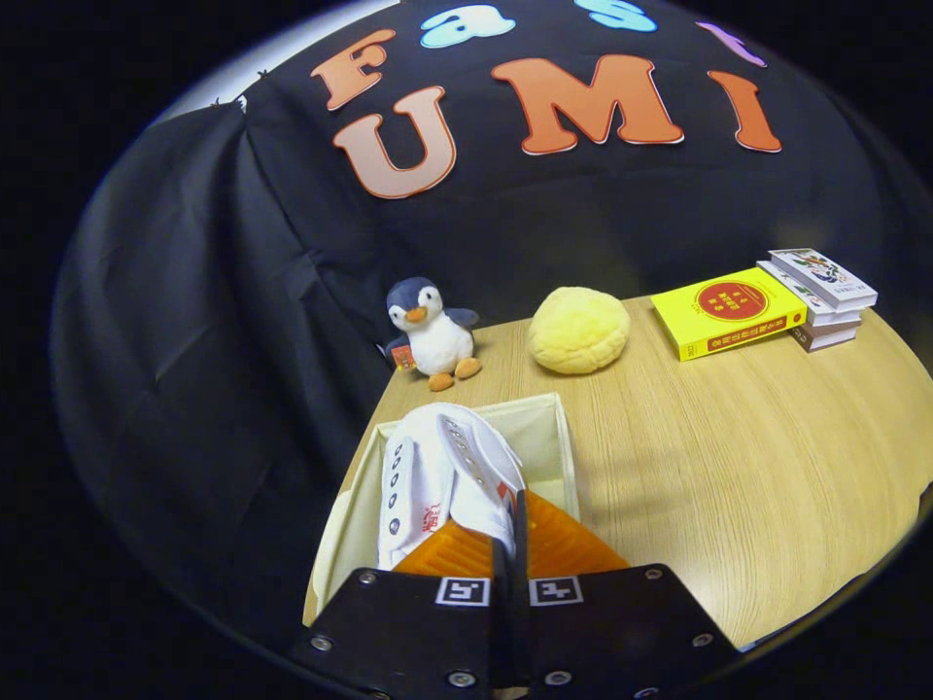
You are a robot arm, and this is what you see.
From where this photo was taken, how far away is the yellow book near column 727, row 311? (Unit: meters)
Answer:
0.457 m
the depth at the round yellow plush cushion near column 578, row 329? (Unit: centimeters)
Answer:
46.6 cm
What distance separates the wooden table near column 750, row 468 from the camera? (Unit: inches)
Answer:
11.5 in
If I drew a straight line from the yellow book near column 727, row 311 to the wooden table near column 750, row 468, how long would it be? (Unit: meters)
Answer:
0.312 m
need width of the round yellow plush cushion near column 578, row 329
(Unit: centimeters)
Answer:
15.5 cm
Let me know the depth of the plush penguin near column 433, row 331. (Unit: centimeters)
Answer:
55.4 cm
